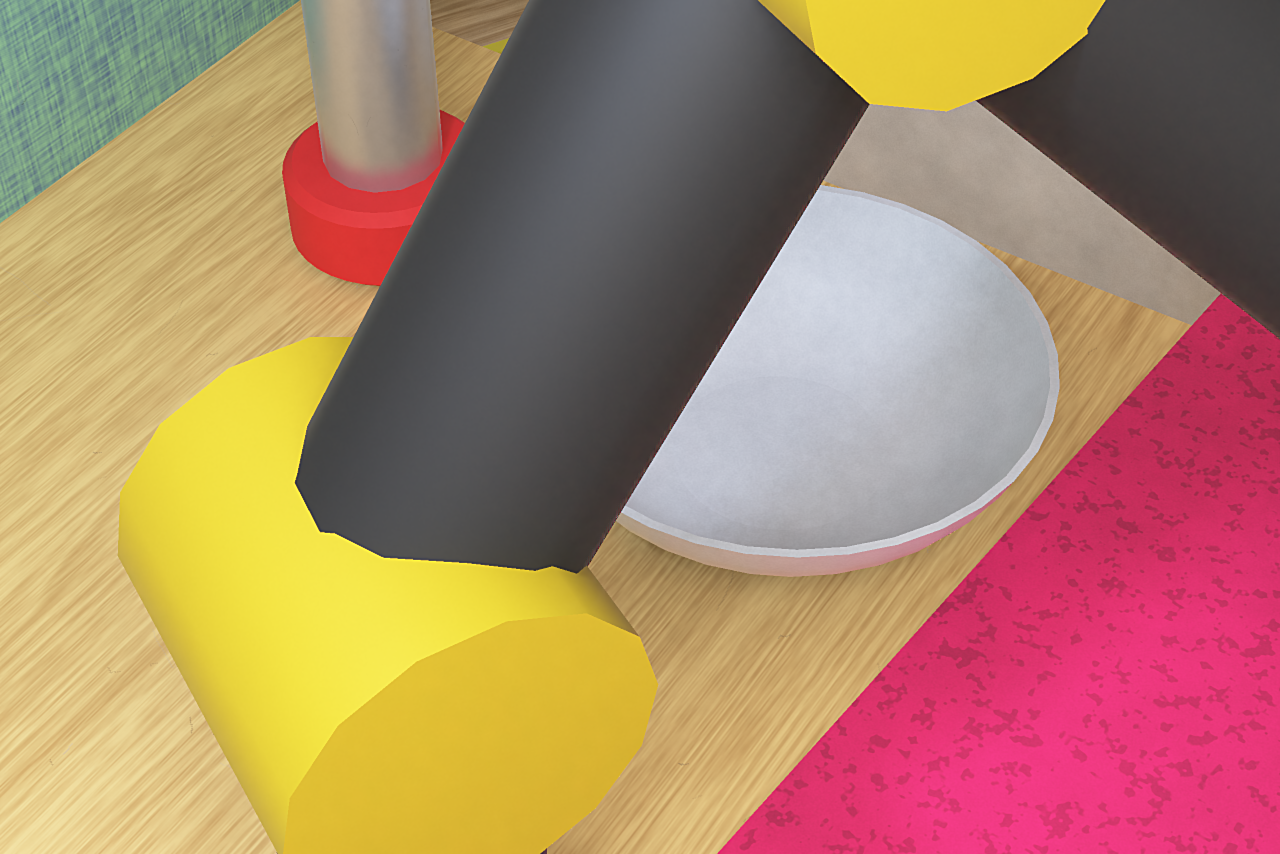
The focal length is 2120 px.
So how far away from us is the bowl at (855, 400) in this picture?
around 73.6 centimetres
how far away is the surface at (371, 75) from the camera in this shot
around 73.2 centimetres
Measure how far the bowl at (855, 400) and the surface at (959, 112) are from each other.
around 47.2 centimetres
Which is the more faraway one, the surface at (959, 112) or the surface at (614, 397)?
the surface at (959, 112)
What's the distance to the surface at (652, 345) from the camera position?
around 36.9 centimetres
